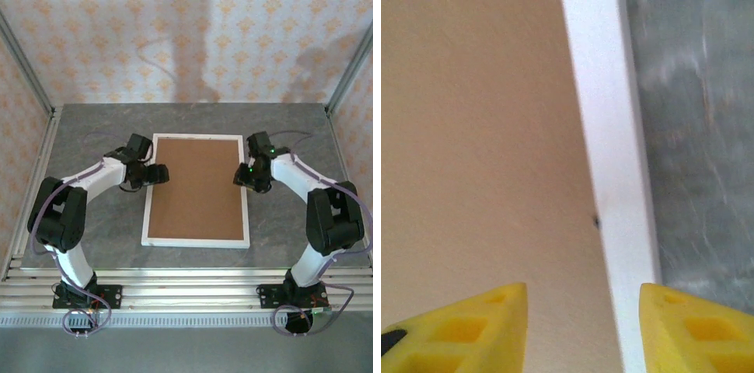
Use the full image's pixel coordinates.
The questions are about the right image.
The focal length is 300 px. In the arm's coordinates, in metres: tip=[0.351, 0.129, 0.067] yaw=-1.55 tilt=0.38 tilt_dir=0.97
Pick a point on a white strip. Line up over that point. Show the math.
White strip: pixel (607, 156)
Going straight down, the gripper lands at: (615, 241)
Error right in the picture: about -0.004 m
Error up in the picture: about 0.038 m
Picture right, in the arm's axes = (cos(yaw), sin(yaw)) = (cos(-1.55), sin(-1.55)) = (0.021, -1.000)
Picture up, in the arm's axes = (-sin(yaw), cos(yaw)) = (1.000, 0.021)
Move = error right * picture right + error up * picture up = -0.004 * (0.021, -1.000) + 0.038 * (1.000, 0.021) = (0.038, 0.005) m
New position = tip + move = (0.351, 0.129) + (0.038, 0.005) = (0.389, 0.134) m
Length of the move = sqrt(0.038^2 + 0.005^2) = 0.038 m
Lined up before the move (within 0.02 m)? 0.038 >= 0.02, so no
